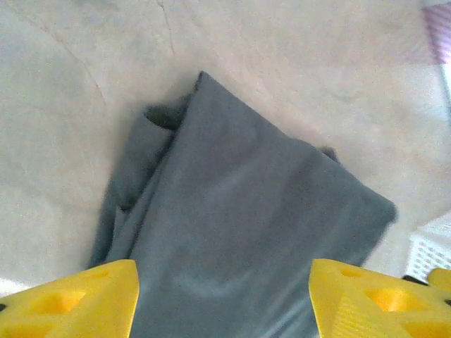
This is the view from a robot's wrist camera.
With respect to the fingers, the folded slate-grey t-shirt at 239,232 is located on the right.
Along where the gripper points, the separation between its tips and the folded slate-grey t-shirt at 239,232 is 105 millimetres.
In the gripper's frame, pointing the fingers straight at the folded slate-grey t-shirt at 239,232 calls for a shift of 14 millimetres right and 67 millimetres down.
